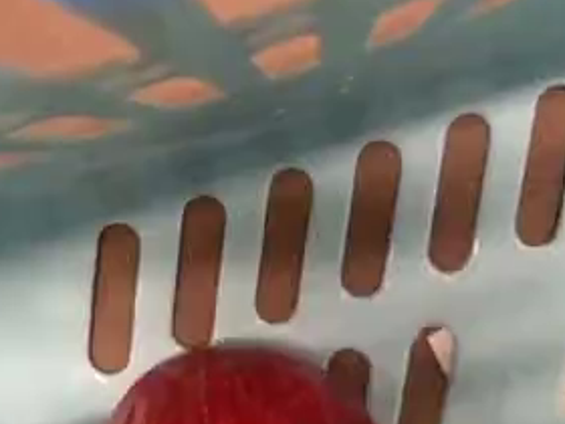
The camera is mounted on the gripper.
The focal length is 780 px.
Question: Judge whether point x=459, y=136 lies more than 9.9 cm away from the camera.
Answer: yes

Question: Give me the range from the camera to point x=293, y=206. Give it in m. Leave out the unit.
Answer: 0.188

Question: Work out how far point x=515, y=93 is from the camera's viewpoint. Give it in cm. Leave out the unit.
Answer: 18.3

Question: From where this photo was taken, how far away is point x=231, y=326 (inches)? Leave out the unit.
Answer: 7.6

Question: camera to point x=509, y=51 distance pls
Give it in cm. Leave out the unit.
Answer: 18.1

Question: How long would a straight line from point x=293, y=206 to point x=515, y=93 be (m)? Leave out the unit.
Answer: 0.059

